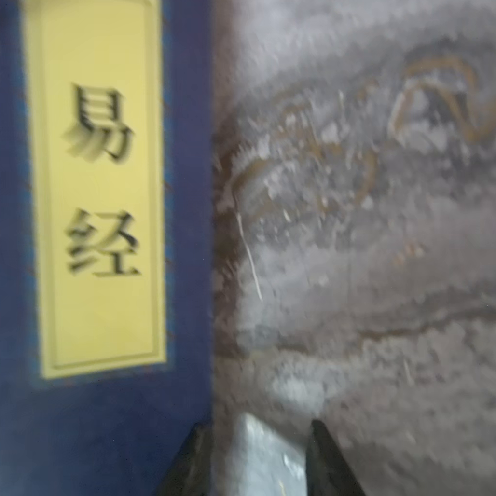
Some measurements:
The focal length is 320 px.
Q1. Which way should I jog the tool to line it up with the yellow title label at pixel x=91, y=22, left or right?
A1. Left, that's it.

Q2. how far ahead of the gripper tips is the yellow title label at pixel x=91, y=22 along its axis
A2. 29 millimetres.

